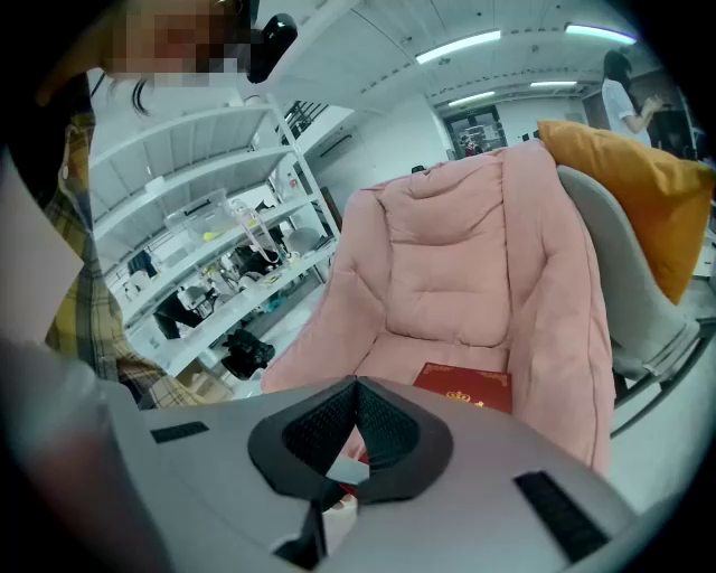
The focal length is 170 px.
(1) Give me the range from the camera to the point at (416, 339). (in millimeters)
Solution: 475 millimeters.
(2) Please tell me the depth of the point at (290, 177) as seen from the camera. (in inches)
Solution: 43.2 inches.
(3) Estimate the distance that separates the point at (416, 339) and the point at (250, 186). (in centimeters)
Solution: 180.7 centimeters.
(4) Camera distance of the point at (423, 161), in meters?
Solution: 3.385 meters.
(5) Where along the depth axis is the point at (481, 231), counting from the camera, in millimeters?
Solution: 363 millimeters.
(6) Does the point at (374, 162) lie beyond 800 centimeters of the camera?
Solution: No.
